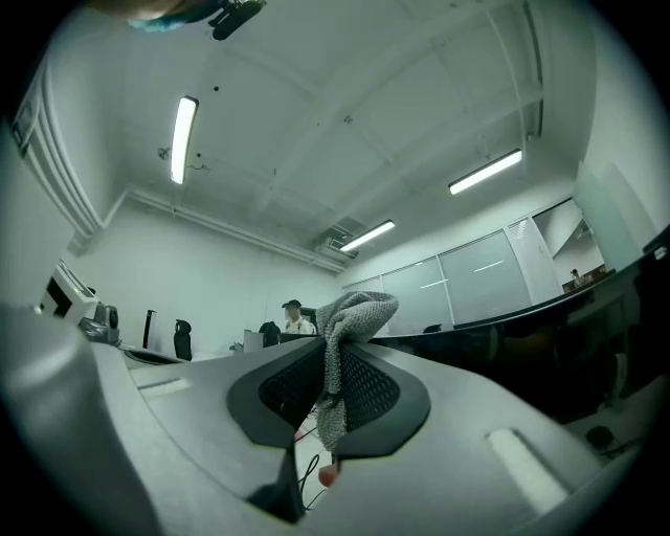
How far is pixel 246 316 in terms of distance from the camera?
2.52 m

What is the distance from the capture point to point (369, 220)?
3656mm

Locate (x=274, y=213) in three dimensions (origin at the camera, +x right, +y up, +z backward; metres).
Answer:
(-1.295, 1.037, -3.144)

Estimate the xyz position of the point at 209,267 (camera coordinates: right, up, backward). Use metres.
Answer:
(-2.199, -0.096, -2.332)

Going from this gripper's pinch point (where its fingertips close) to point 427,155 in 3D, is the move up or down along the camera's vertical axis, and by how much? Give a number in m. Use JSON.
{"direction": "up", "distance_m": 1.624}

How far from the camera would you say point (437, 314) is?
2.19 m

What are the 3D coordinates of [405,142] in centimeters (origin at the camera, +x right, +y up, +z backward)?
(105.1, 180.2, -194.5)

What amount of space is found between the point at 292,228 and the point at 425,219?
9.555 feet

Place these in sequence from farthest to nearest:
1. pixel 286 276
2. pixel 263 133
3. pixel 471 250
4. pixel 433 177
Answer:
pixel 286 276 > pixel 433 177 > pixel 471 250 > pixel 263 133

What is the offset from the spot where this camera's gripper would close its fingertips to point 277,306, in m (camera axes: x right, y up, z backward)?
(-1.152, -0.830, -2.881)

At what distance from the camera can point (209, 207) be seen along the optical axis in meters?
2.57

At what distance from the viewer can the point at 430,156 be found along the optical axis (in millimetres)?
1887

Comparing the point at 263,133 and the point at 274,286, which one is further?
the point at 274,286

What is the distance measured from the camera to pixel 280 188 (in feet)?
8.66

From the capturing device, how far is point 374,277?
3.35 meters

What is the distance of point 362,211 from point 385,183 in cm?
103.0

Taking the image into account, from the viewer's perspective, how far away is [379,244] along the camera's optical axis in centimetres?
347.3

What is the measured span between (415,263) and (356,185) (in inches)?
70.44

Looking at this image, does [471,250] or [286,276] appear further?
[286,276]

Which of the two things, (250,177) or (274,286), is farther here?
(274,286)

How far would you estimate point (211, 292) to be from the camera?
2.24 metres

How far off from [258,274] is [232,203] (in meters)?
1.53

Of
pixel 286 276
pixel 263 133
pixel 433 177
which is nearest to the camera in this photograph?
pixel 263 133

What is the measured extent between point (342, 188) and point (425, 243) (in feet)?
6.00

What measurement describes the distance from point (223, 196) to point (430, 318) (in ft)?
14.03

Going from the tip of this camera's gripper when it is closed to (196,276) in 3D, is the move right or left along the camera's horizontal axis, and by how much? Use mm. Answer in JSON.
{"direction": "left", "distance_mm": 2321}

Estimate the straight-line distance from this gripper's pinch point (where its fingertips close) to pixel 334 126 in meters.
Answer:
2.47
